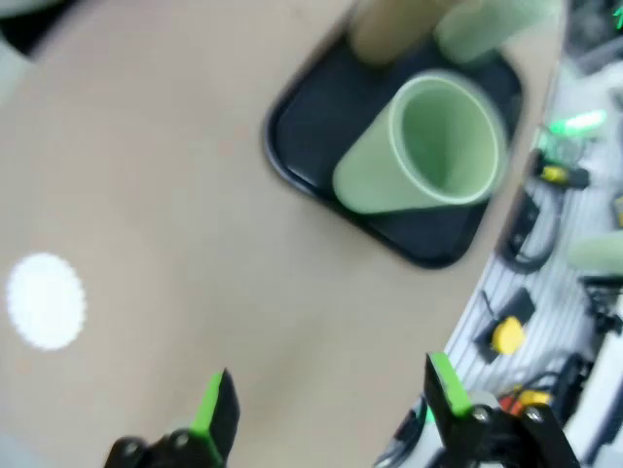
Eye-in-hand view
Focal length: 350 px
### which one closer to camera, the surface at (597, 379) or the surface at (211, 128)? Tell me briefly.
The surface at (211, 128), I think.

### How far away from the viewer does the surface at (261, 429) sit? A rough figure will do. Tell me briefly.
Estimated at 332 millimeters.

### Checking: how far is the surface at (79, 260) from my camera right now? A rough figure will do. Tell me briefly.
Depth: 294 millimeters.

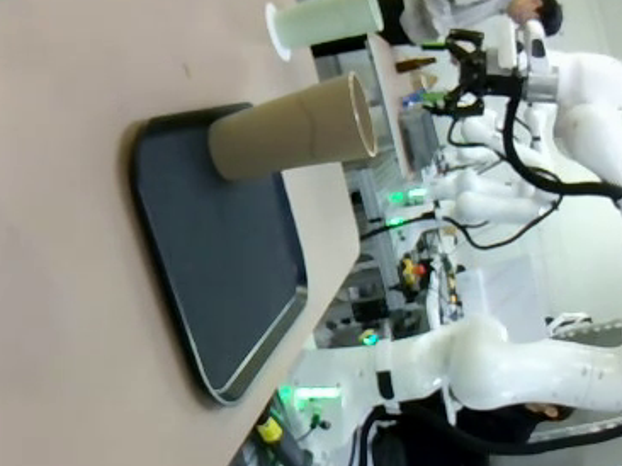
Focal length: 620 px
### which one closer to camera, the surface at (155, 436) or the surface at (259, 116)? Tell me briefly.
The surface at (155, 436), I think.

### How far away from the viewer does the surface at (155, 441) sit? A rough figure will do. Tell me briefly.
Estimated at 432 millimeters.

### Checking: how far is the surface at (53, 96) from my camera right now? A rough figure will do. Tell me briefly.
Depth: 403 millimeters.

